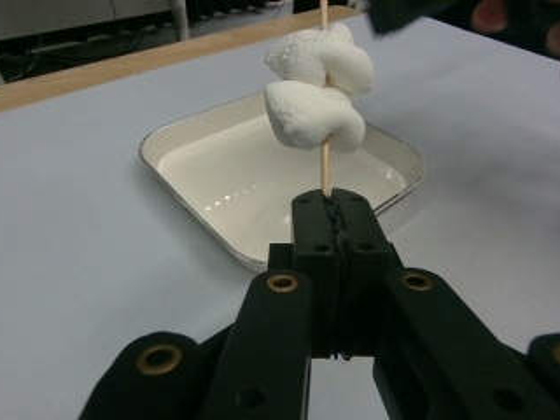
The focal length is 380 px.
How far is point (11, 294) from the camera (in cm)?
18.8
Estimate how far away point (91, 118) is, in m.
0.306
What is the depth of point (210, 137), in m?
0.291
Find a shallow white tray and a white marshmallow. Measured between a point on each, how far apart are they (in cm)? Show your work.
Shallow white tray: at (231, 174), depth ≈ 26.2 cm
White marshmallow: at (312, 114), depth ≈ 12.5 cm
Gap in the image plane ≈ 4.8 cm
Depth gap = 26.2 - 12.5 = 13.7 cm
Total distance = √(gap in the image plane² + depth gap²) = √(4.8² + 13.7²) = 14.5 cm
